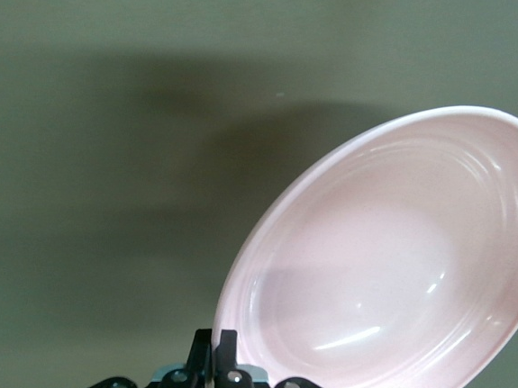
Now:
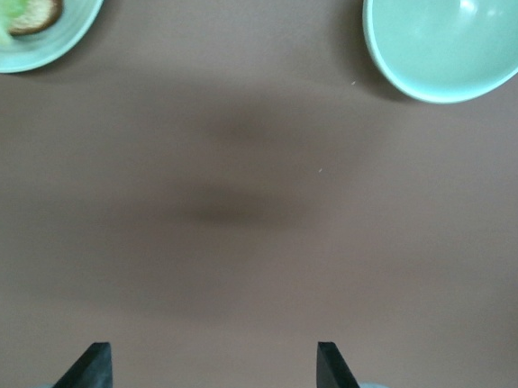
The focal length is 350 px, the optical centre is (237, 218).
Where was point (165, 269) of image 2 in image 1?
[102, 274]
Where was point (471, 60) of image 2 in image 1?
out of view
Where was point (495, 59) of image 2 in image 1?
out of view
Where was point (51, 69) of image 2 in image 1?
out of view
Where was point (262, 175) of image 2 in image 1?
[202, 118]
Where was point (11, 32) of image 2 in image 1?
out of view
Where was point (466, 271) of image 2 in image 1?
hidden
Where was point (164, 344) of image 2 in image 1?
[130, 365]
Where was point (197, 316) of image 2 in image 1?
[163, 324]
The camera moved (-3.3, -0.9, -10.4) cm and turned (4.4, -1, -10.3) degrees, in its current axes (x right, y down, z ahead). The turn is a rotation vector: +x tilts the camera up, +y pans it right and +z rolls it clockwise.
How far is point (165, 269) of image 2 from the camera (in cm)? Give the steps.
In image 1: (102, 274)
Lens distortion: small
Corrected for the turn = (102, 274) rotated by (-4.4, 1, 10.3) degrees = (97, 276)
Shift in x = 97 - 165 = -68 px
Pixels from centre = 97 - 237 = -140 px
Depth = (focal length * move right - pixels from centre * move ahead) / shift = (350 * (-3.3) - (-140) * (-10.4)) / (-68) = (-1155 - 1456) / (-68) = -2611 / (-68) = 38.4 cm
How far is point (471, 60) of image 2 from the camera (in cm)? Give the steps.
In image 1: out of view, so can't triangulate
Depth ~ 27.5 cm
